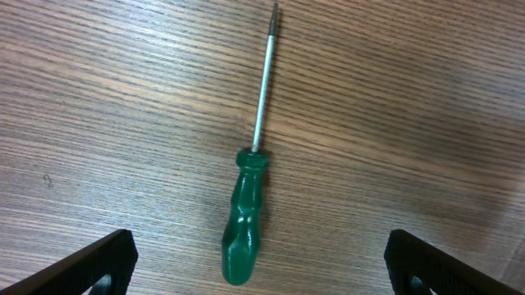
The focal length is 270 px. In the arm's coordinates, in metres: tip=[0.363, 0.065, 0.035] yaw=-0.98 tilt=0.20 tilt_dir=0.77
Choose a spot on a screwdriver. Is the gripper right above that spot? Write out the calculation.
Screwdriver: at (241, 238)
Where the gripper would land: (263, 199)
Error right in the picture ≈ -0.011 m
Error up in the picture ≈ -0.019 m
Picture right, in the arm's axes = (cos(yaw), sin(yaw)) = (cos(-0.98), sin(-0.98)) = (0.557, -0.830)
Picture up, in the arm's axes = (-sin(yaw), cos(yaw)) = (0.830, 0.557)
Move = error right × picture right + error up × picture up = -0.011 × (0.557, -0.830) + (-0.019) × (0.830, 0.557) = (-0.022, -0.001) m
Goal = tip + move = (0.363, 0.065) + (-0.022, -0.001) = (0.341, 0.064) m
Distance to move = √((-0.022)² + (-0.001)²) = 0.022 m
Lined up (within 0.02 m)? 0.022 ≥ 0.02, so no
